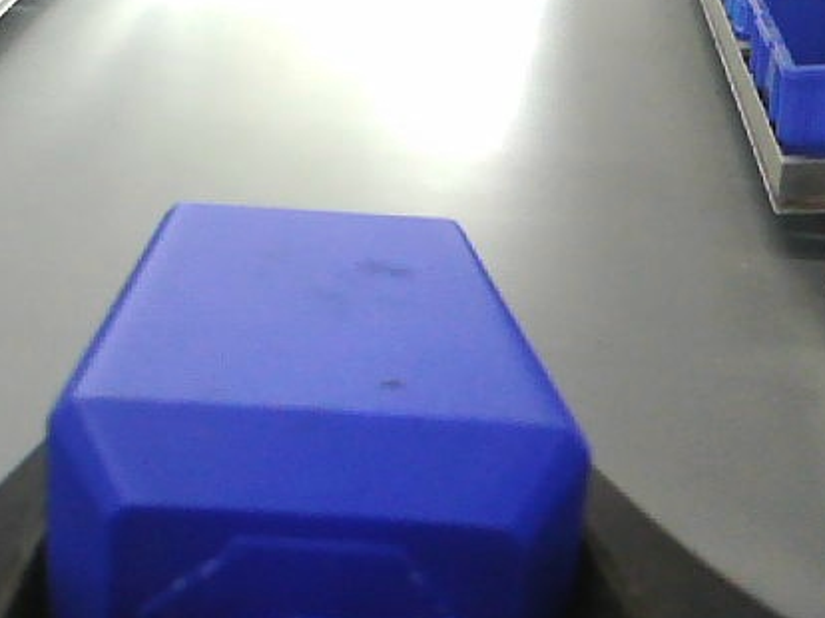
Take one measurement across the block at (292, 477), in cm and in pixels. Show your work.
True size ≈ 4.7 cm
Opposite edges: (48, 477), (586, 477)
Size in the image = 586 − 48 = 538 px
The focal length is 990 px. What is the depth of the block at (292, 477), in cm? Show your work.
Depth = focal length × true size ÷ size in the image = 990 × 4.7 ÷ 538 = 8.6 cm
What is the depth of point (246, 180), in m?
2.035
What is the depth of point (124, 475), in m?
0.079
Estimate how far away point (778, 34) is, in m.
1.738
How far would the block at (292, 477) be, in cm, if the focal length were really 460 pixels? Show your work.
Depth = focal length × true size ÷ size in the image = 460 × 4.7 ÷ 538 = 4.0 cm
